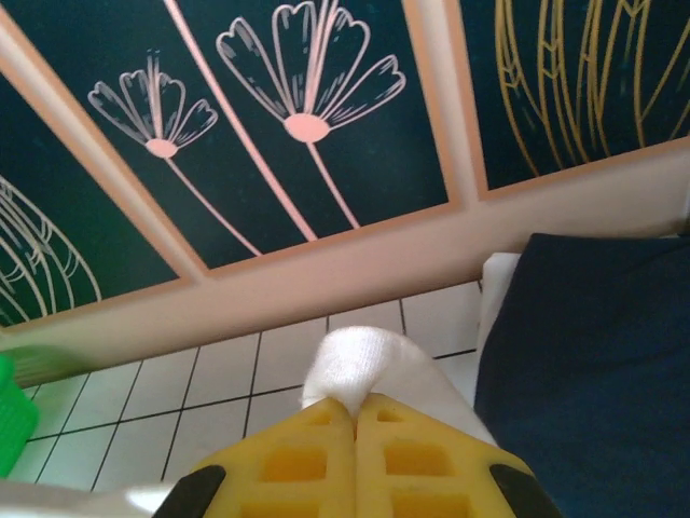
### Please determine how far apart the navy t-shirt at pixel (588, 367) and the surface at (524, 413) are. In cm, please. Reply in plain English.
Roughly 5.6 cm in a straight line.

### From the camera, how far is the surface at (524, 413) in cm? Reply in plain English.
29.8 cm, roughly.

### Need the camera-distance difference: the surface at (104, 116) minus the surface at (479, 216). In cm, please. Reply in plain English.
-7.9 cm, approximately.

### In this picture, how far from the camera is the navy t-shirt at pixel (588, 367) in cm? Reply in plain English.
Close to 29.9 cm.

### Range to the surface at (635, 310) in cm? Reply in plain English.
Close to 31.4 cm.

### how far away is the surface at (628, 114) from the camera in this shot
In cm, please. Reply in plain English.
The camera is 40.6 cm from the surface at (628, 114).

